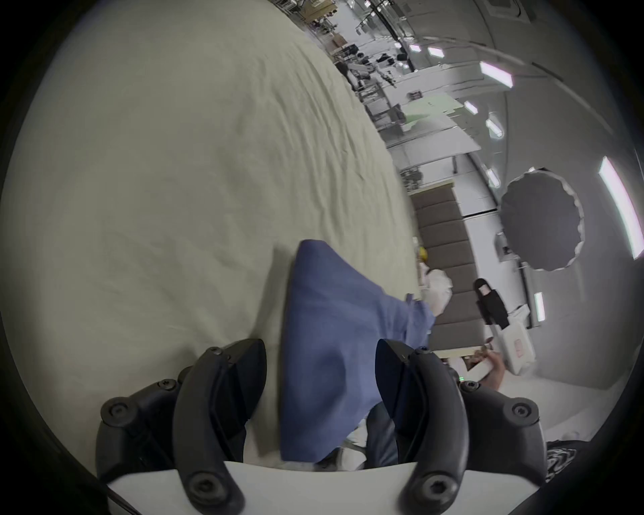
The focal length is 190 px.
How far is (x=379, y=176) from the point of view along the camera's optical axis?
0.496m

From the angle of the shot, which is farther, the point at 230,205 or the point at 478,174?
the point at 478,174

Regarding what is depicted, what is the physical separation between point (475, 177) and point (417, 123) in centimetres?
542.8

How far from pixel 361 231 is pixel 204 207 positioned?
0.211 m

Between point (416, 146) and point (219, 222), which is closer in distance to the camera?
point (219, 222)

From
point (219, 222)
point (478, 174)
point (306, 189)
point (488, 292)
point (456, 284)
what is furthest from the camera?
point (478, 174)

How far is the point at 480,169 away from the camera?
555.5cm

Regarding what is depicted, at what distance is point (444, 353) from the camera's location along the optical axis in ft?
2.667

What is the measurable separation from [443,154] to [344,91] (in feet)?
8.710

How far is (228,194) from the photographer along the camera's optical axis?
96 mm

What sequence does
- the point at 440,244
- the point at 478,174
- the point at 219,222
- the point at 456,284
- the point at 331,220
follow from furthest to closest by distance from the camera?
the point at 478,174
the point at 440,244
the point at 456,284
the point at 331,220
the point at 219,222

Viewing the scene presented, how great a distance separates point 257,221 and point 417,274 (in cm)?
84.6

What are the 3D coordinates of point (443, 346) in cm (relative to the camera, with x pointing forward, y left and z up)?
(84.4, -67.6, -49.6)

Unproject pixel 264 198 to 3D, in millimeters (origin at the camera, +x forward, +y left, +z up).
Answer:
(120, 39, 40)

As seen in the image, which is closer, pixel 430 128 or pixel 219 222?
pixel 219 222

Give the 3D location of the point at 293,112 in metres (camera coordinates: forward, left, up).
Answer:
(0.173, 0.032, 0.165)

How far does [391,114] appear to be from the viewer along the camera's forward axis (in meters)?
3.036

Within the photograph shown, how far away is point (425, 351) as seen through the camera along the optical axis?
7.5 cm

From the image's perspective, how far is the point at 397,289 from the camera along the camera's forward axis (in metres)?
0.405

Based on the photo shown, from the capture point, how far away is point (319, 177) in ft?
0.620

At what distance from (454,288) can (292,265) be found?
112.9cm

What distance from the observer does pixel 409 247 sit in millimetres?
698

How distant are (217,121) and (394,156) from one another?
11.612ft
